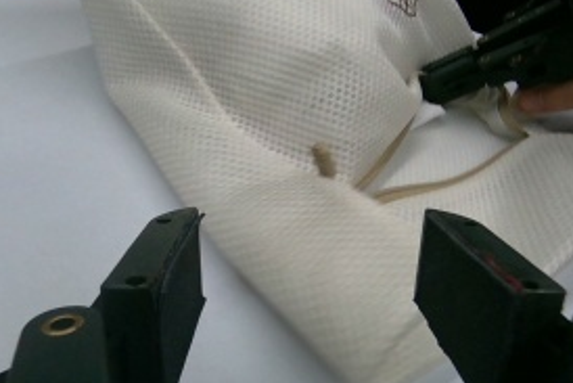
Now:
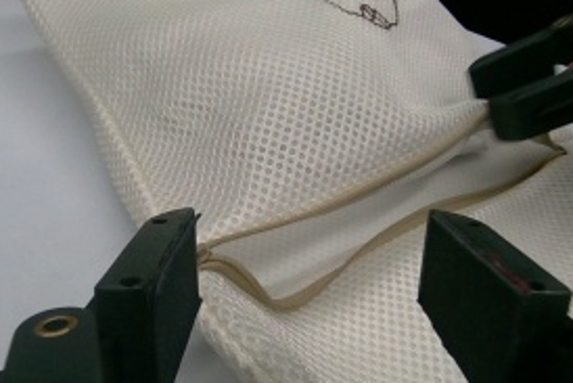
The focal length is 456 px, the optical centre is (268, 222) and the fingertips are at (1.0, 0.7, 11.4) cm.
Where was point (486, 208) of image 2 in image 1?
[469, 186]
